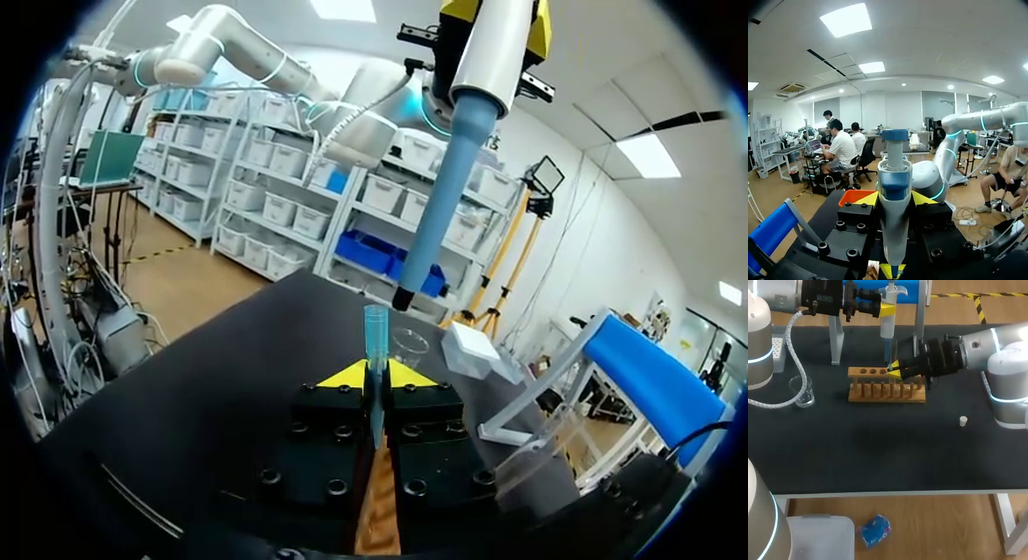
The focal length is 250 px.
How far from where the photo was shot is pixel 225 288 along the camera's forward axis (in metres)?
1.681

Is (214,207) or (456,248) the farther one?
(214,207)

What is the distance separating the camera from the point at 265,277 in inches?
84.19

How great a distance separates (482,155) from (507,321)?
5.608 feet

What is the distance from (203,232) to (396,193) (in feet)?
6.542

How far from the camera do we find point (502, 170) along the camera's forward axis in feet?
6.685

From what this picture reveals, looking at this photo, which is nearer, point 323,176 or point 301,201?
point 323,176

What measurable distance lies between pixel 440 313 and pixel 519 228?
1.150 metres

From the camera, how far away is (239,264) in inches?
84.27

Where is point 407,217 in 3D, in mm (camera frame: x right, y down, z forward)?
(208, -410, 1780)

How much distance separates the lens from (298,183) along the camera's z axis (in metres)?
1.827

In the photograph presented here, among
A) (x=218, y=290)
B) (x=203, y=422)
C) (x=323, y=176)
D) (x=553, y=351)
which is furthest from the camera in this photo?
(x=553, y=351)

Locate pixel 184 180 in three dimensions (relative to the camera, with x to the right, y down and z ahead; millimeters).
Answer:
(-2165, -1034, 1956)

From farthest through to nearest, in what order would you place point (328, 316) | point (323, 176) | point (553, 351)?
point (553, 351) → point (323, 176) → point (328, 316)

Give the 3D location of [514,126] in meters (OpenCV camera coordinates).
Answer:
(1.370, -1.494, 1.909)

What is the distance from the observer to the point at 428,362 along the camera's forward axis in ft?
1.604

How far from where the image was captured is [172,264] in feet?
5.141

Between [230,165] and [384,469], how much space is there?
2.850m

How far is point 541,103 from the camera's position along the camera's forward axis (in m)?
1.558

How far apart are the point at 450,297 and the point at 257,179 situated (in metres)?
2.313

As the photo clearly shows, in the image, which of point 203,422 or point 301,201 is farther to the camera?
point 301,201

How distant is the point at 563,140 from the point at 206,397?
3.180m

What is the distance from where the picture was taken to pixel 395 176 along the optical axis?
2102mm
